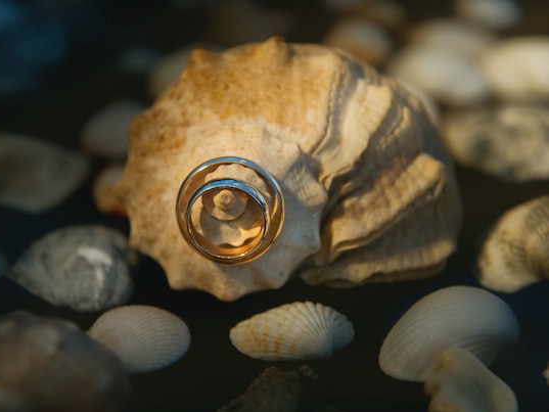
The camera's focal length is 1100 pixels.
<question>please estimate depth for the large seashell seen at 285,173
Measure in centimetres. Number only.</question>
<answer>20.8</answer>
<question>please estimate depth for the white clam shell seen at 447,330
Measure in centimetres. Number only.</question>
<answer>20.6</answer>
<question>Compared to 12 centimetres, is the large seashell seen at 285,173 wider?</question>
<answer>No</answer>
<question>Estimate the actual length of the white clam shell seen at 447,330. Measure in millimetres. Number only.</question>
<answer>27</answer>
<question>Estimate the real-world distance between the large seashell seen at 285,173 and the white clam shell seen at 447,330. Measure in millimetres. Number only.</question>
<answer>42</answer>
